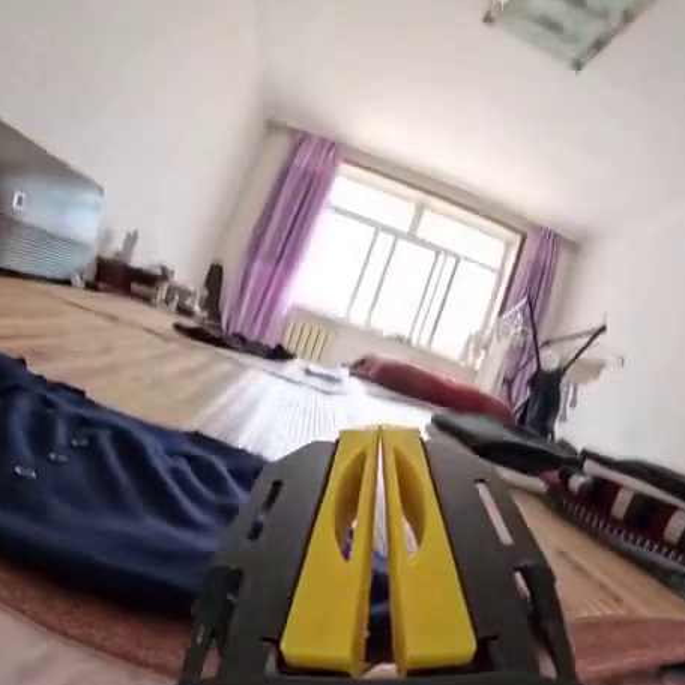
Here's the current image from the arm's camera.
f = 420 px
farther from camera (the surface at (233,71) vs the surface at (433,218)) ... the surface at (433,218)
the surface at (589,149) depth value ... 3.41 m
point-to-point distance the surface at (125,442)–the surface at (138,277) ... 2.62 m
